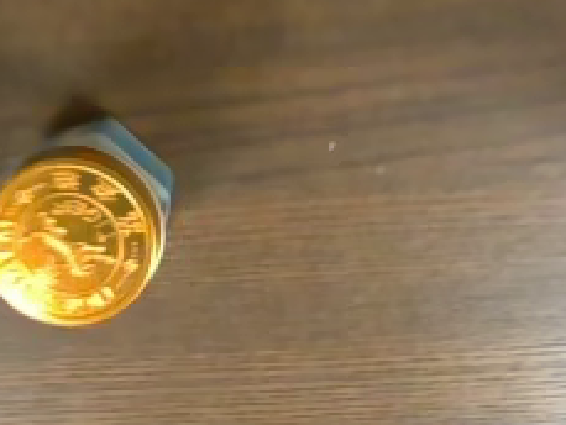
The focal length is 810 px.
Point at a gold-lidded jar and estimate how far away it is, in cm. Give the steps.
Position in the image: (77, 218)
Opposite edges: (19, 172), (145, 286)
Size in pixels = √((145 - 19)² + (286 - 172)²) = 170 px
Actual size ≈ 3.7 cm
Depth = focal length · actual size / size in pixels = 810 · 3.7 / 170 = 17.6 cm
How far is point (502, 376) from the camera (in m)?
0.237
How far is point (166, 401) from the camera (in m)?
0.240
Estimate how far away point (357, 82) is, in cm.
21.8
